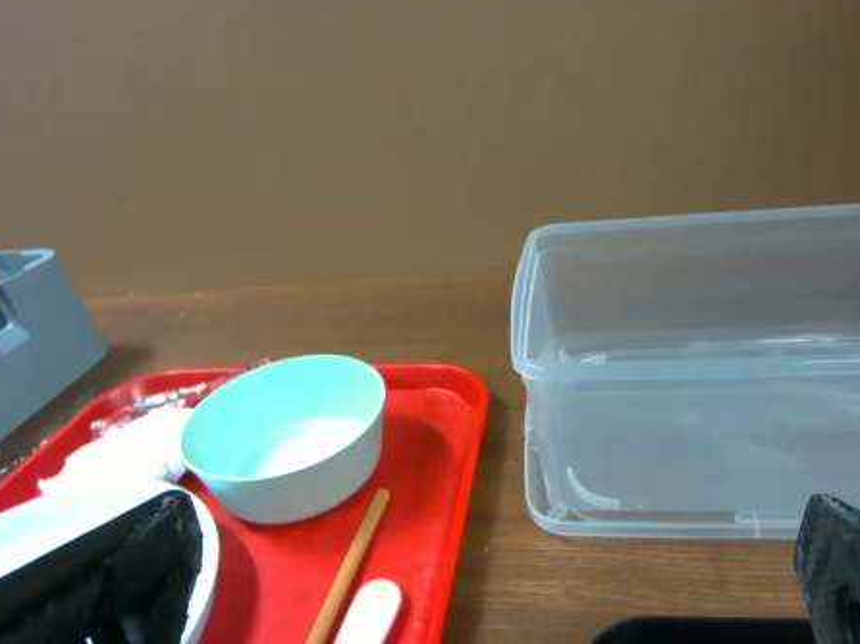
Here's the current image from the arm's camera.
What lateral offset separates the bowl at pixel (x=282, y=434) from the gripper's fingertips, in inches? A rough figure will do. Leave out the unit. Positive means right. -6
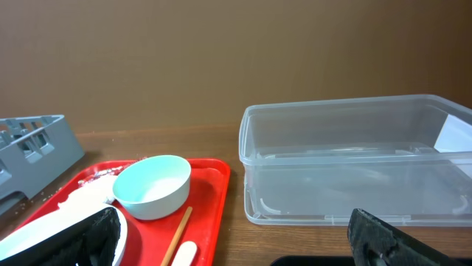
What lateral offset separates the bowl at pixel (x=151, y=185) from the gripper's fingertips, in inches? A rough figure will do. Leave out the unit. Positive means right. -6
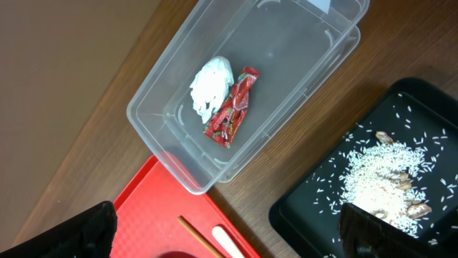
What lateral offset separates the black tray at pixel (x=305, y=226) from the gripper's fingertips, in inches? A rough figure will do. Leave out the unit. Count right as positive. 5
